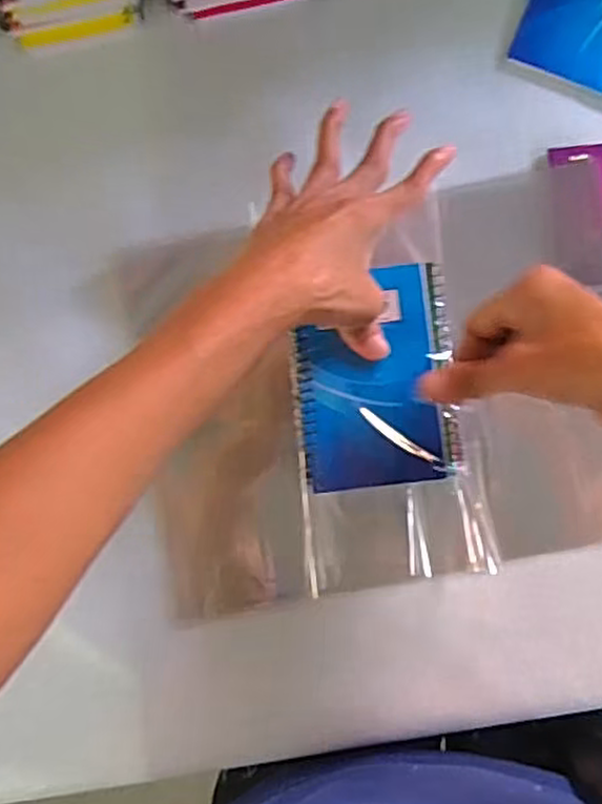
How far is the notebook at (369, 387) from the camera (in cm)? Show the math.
Edge pixels: (377, 267), (377, 487)
Actual span ≈ 13.4 cm
Span in pixels = 487 − 267 = 220 px
Focal length ≈ 740 px
Depth = focal length × actual span / span in pixels = 740 × 13.4 / 220 = 45.1 cm
